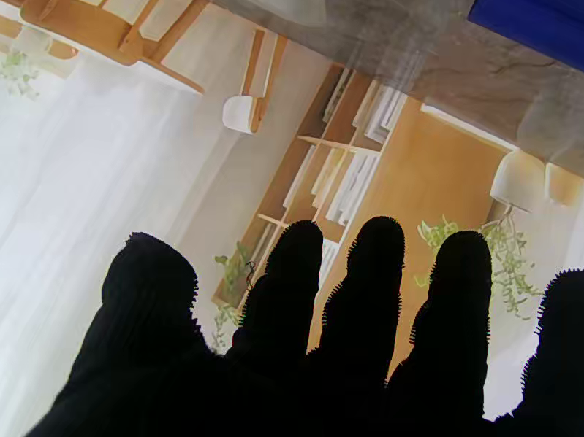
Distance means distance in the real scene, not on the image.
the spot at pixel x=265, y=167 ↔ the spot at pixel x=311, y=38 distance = 16.4 centimeters.
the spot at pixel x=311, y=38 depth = 47.9 centimeters.
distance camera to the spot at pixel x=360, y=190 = 49.9 centimeters.
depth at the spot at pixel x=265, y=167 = 50.6 centimeters.
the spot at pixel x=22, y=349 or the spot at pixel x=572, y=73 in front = The spot at pixel x=572, y=73.
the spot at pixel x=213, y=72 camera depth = 52.5 centimeters.
